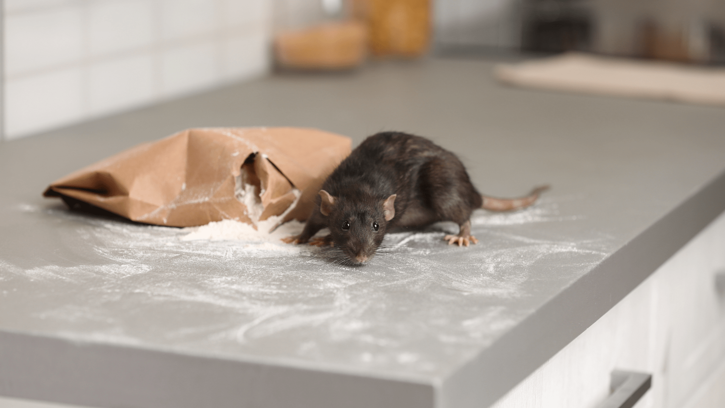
In reality, the rat at (396, 194) is 0.065 m wide.
The creased paper bag at (211, 176) lies at roughly 0.879 m from the camera.
The estimated depth of the rat at (396, 194) from the camera is 0.849 m.
